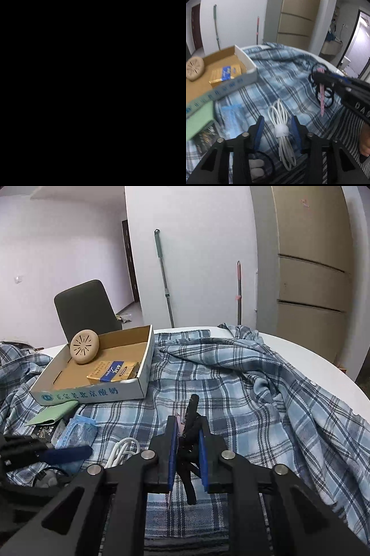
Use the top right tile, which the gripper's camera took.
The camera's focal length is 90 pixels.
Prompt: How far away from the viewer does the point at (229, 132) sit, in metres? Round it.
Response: 0.10

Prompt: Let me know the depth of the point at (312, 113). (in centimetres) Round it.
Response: 17

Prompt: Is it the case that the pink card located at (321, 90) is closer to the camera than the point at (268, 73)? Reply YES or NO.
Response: YES

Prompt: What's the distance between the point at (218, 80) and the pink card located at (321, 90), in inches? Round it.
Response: 9

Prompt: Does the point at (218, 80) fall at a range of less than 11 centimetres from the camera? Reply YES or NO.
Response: NO

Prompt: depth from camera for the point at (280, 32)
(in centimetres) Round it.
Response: 79

